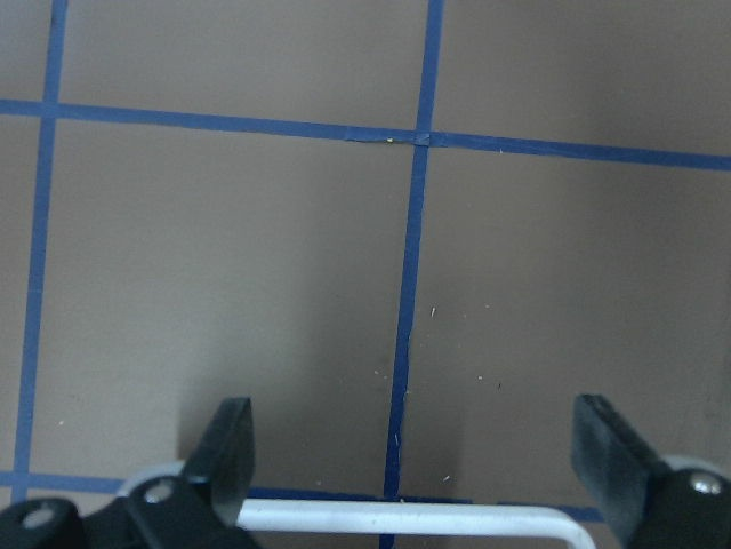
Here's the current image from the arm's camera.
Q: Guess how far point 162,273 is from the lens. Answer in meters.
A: 0.347
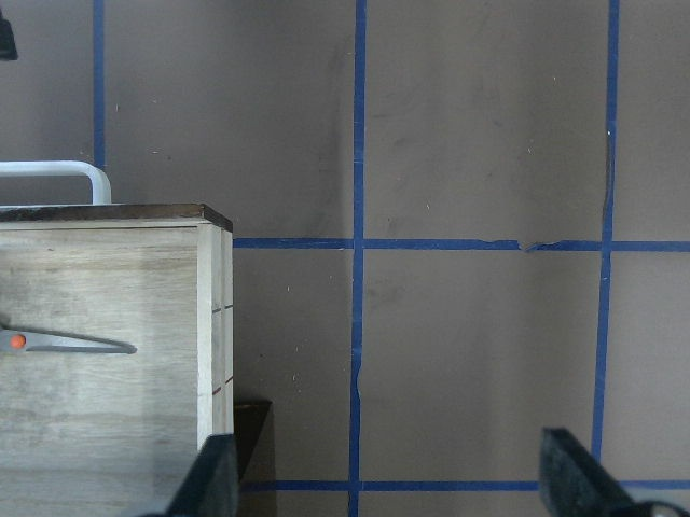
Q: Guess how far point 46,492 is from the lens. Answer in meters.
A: 0.356
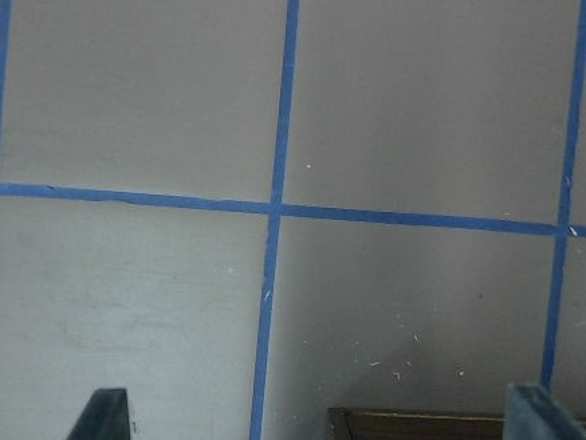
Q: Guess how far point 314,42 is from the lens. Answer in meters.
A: 0.530
